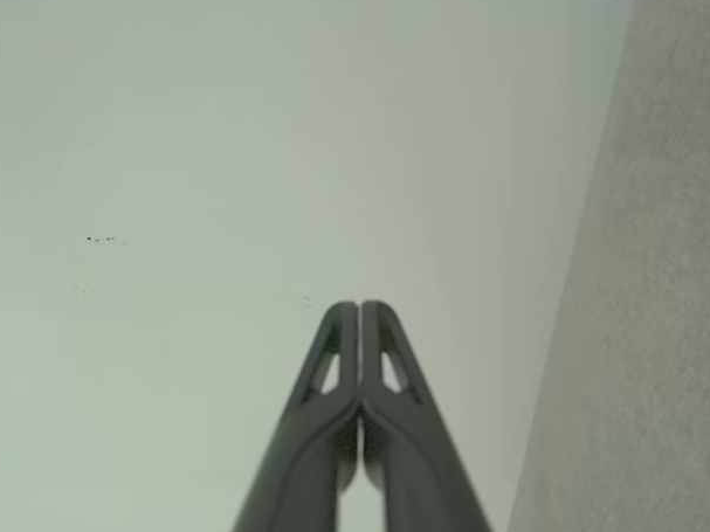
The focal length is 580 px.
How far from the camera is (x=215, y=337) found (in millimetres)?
548

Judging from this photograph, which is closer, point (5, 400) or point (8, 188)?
point (8, 188)

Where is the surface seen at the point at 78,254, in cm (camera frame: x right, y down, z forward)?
(-23.7, -1.0, 48.5)

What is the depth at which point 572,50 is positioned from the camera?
435 mm

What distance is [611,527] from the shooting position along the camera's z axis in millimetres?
291

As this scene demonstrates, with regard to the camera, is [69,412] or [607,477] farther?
[69,412]

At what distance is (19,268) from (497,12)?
444 mm

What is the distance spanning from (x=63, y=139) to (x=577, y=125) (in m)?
0.406

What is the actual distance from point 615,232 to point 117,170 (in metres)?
0.360

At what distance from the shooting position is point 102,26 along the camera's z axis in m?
0.406

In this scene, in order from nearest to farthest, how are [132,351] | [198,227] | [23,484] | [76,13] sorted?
[76,13] < [198,227] < [132,351] < [23,484]

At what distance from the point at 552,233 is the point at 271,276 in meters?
0.252

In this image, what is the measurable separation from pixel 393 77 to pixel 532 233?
0.188m

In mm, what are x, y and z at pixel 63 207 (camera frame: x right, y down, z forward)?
(-237, -48, 462)

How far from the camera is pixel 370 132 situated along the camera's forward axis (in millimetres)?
435

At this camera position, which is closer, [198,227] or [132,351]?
[198,227]

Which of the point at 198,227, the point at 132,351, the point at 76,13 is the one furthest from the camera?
the point at 132,351

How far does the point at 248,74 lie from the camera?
420 millimetres

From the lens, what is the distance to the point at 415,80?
0.419 meters

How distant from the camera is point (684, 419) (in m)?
0.228

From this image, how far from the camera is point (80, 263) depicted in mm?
491

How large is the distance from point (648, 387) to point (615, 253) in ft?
0.236

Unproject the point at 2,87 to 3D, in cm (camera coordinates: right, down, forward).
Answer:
(-26.2, -13.3, 42.0)
